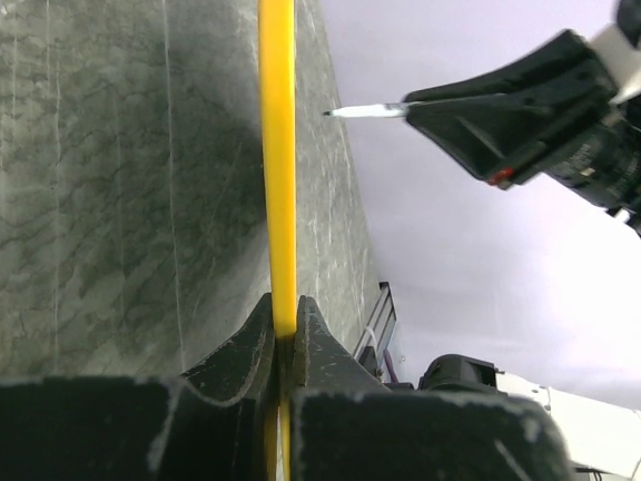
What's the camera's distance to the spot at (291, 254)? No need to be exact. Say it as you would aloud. ninety-eight millimetres
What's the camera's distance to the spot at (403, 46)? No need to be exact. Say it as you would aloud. six hundred forty-one millimetres
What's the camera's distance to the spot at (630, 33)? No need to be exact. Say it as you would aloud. two hundred eighty-three millimetres
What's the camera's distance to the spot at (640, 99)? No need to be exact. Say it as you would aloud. three hundred thirty millimetres
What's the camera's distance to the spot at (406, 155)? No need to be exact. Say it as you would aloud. six hundred seventy-nine millimetres
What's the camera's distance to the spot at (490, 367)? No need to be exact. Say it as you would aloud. four hundred fifty-three millimetres
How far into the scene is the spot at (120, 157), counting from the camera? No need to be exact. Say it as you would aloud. two hundred twenty millimetres
